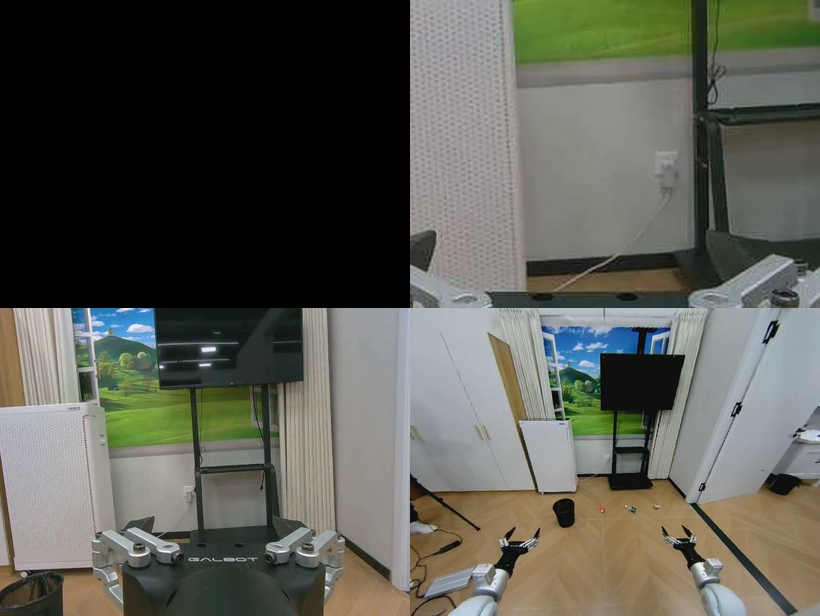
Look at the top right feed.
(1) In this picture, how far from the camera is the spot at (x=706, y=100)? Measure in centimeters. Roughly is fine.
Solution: 194 cm
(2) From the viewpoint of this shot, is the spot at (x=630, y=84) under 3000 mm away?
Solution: yes
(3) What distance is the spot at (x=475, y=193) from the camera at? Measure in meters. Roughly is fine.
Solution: 1.50 m
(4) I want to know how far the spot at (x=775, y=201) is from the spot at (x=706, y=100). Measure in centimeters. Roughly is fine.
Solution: 52 cm
